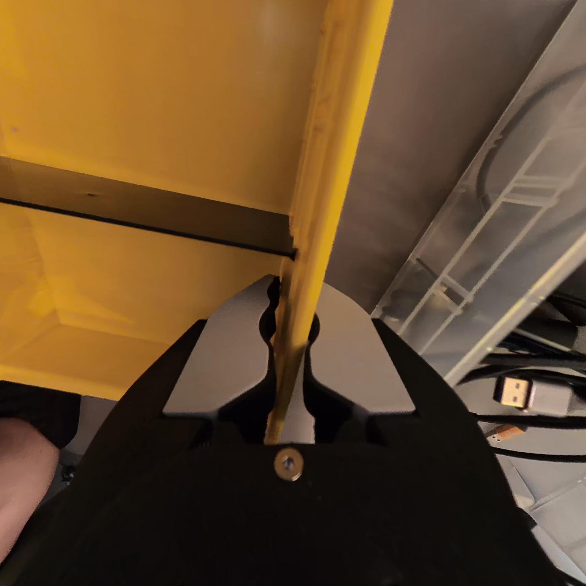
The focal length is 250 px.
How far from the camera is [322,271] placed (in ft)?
0.255

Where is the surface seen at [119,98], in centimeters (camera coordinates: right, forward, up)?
(-9.8, 13.9, 10.9)

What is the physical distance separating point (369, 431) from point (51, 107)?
22.9cm

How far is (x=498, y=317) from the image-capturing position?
8.0cm

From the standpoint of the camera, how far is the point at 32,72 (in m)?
0.136

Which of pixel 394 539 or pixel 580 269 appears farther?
pixel 580 269

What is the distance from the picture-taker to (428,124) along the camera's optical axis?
13.7 cm

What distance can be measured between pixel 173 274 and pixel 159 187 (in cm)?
6.1

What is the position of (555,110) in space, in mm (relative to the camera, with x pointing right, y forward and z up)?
(103, 97, 72)

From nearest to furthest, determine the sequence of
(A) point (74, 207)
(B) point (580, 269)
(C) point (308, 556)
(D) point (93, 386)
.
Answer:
(C) point (308, 556) → (A) point (74, 207) → (B) point (580, 269) → (D) point (93, 386)

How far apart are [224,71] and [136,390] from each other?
0.157 meters

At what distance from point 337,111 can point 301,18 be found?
104 mm

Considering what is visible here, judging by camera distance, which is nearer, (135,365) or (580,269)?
(580,269)

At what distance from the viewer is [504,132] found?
12.6cm

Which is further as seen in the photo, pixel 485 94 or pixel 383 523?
pixel 485 94

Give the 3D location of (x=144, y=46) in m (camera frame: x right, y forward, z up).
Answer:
(-0.077, 0.128, 0.128)

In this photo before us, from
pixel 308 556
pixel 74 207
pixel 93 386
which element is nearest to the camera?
pixel 308 556

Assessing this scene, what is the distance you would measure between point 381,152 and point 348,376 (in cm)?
13.4

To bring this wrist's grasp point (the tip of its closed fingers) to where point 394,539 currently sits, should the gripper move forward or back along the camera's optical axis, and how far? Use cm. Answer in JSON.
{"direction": "back", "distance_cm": 10.4}

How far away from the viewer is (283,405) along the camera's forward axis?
0.357ft

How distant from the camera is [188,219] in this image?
0.366 ft

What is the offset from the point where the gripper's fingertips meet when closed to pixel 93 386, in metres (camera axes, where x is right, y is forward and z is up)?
(-0.141, 0.030, -0.073)

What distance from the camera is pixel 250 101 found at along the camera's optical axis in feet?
0.441

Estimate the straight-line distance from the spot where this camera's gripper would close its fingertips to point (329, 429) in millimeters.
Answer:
86

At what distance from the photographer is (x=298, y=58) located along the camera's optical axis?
12.5cm

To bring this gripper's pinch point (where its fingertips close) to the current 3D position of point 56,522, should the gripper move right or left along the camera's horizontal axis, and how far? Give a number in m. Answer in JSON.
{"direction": "left", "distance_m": 0.043}

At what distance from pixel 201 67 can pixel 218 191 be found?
6.0 cm
